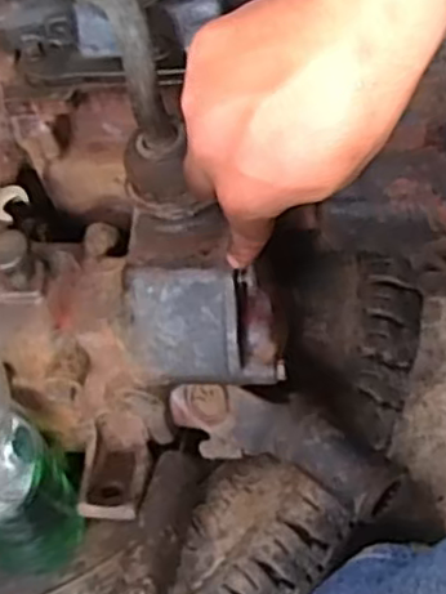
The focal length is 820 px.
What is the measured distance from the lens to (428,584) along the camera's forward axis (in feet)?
0.849

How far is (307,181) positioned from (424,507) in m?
0.444

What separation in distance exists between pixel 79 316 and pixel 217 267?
0.100 m

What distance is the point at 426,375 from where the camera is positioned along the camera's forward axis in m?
0.751

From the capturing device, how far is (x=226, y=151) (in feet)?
1.150

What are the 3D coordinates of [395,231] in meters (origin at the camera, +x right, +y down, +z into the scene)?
(0.104, -0.040, 0.488)

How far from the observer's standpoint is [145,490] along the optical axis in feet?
1.762

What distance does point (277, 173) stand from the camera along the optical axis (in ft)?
1.133

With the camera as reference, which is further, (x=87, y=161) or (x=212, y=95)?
(x=87, y=161)

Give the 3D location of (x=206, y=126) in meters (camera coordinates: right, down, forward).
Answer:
(-0.007, -0.074, 0.352)

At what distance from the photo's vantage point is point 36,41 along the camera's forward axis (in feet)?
1.758

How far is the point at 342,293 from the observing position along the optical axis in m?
0.624

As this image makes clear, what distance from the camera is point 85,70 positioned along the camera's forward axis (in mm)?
521

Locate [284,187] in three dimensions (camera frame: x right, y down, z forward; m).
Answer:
(0.026, -0.047, 0.348)

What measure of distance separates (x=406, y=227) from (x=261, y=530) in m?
0.218

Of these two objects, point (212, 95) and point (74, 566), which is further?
point (74, 566)

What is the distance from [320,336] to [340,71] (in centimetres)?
31.6

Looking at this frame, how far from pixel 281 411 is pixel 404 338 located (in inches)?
5.22

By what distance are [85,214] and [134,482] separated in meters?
0.190

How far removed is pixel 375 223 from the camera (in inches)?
19.13
